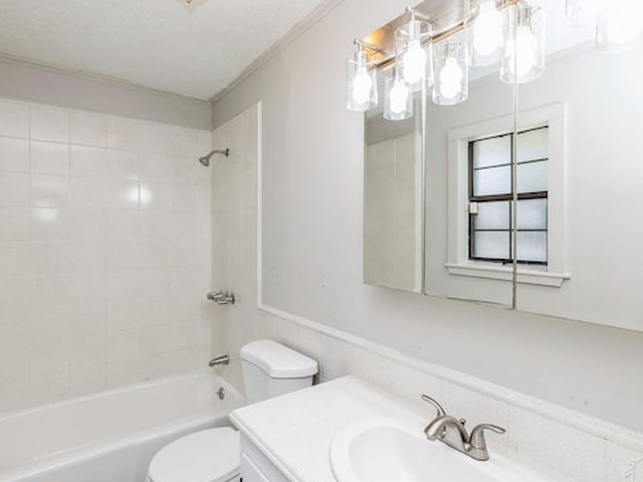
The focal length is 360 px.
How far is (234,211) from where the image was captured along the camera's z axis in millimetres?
2330

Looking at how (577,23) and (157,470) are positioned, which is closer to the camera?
(577,23)

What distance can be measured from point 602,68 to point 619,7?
119mm

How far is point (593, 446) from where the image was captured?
861mm

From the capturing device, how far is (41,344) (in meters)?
2.04

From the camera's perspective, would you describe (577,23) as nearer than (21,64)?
Yes

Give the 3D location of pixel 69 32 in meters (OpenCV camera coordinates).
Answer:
(-1.25, -1.03, 1.65)

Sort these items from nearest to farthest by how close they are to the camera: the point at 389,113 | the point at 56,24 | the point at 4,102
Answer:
the point at 389,113 → the point at 56,24 → the point at 4,102

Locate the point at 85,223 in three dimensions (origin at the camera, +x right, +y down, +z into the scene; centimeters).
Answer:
(-149, -11, 216)

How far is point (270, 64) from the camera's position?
1.94m

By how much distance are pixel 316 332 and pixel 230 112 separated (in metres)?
1.61

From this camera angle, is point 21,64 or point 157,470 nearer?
point 157,470

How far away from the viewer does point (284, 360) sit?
1589 mm

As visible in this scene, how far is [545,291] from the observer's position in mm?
915

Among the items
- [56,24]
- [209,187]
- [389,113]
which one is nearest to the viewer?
[389,113]

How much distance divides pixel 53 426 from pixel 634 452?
2.62m

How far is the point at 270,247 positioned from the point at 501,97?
4.30 feet

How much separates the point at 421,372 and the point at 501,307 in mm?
365

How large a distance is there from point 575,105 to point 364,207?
2.32ft

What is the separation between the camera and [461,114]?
111 cm

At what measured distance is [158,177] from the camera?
7.93 ft

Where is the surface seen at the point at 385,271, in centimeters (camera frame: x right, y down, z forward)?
(22, 11, 132)

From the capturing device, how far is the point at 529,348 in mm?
969
